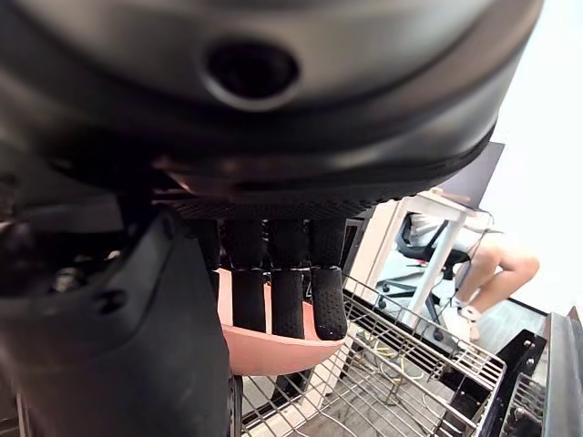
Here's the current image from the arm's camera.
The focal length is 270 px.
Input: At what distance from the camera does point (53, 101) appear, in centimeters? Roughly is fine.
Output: Somewhere near 5 centimeters.
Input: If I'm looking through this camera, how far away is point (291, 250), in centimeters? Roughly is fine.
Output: Point (291, 250) sits about 14 centimeters away.
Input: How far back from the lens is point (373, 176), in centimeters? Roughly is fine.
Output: Somewhere near 7 centimeters.
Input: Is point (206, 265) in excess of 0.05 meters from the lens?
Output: Yes
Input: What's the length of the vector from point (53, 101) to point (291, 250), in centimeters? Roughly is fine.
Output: ~11 centimeters
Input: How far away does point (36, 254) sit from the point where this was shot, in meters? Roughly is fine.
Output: About 0.05 meters from the camera.
